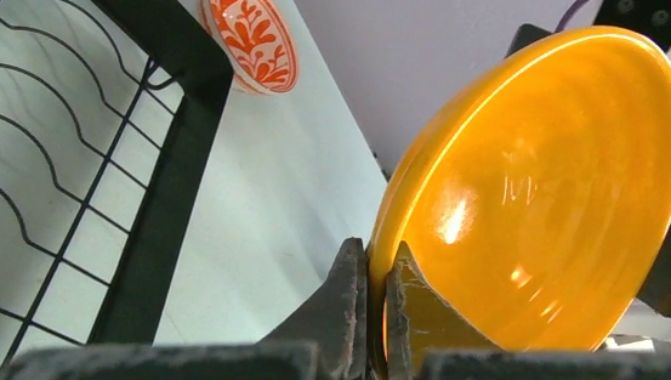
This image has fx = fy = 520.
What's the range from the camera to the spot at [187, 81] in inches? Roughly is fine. ~16 inches.
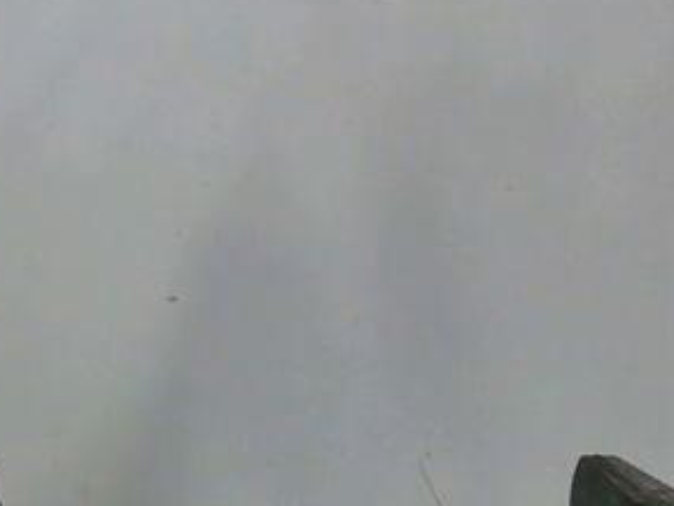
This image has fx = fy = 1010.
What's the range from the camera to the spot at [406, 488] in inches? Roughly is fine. ~10 inches.
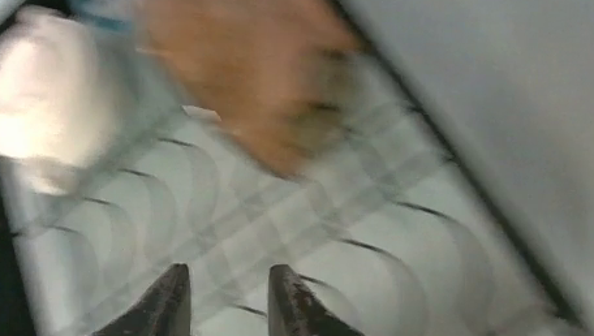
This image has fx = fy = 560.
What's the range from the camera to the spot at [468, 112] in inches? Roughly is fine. ~13 inches.
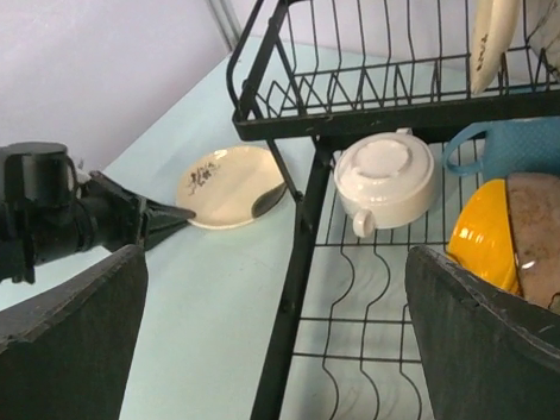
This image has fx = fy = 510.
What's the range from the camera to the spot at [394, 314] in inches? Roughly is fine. ~19 inches.
